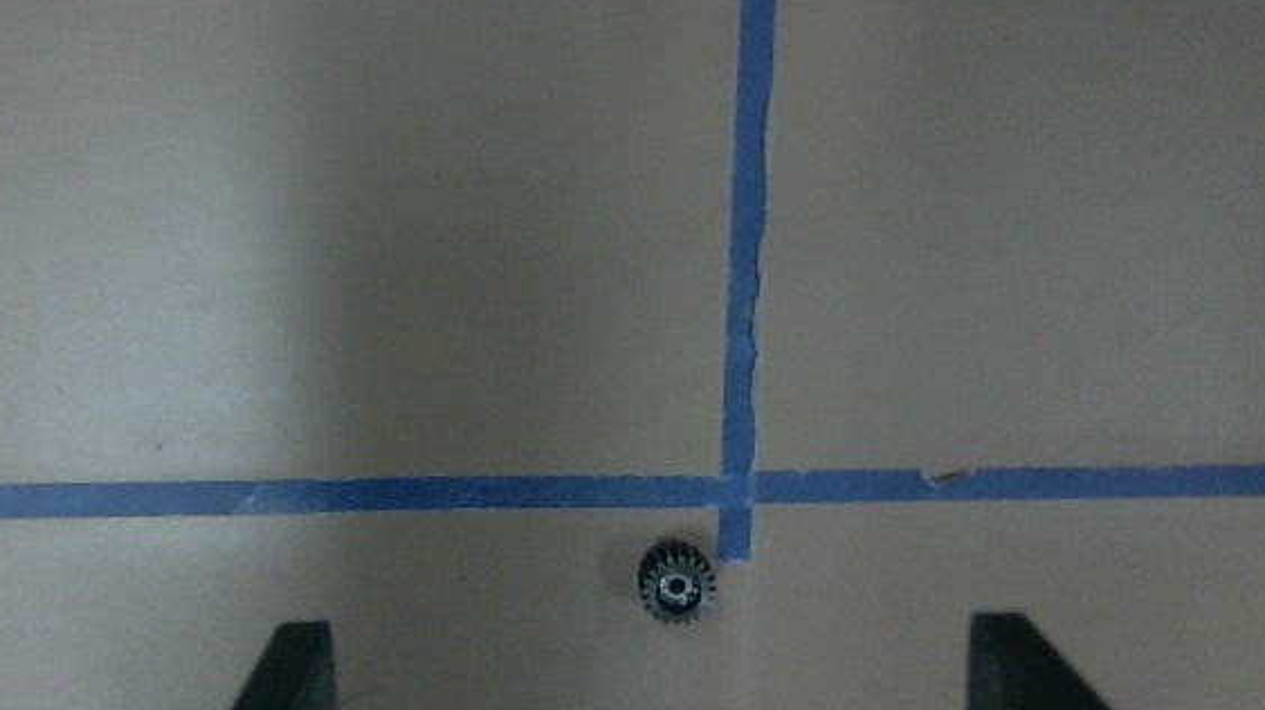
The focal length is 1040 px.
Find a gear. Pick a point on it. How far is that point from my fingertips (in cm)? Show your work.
Where the fingertips would meet: at (644, 638), depth ≈ 16.0 cm
Gear: at (675, 574), depth ≈ 29.8 cm
Ahead = object depth − fingertip depth = 29.8 − 16.0 = 13.8 cm
Right of the fingertips ≈ 2.0 cm
Down from the fingertips ≈ 3.1 cm
Total distance = √(ahead² + right² + down²) = √(13.8² + 2.0² + 3.1²) = 14.3 cm
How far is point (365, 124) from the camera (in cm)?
28.4
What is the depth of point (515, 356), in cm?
29.5
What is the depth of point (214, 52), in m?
0.279
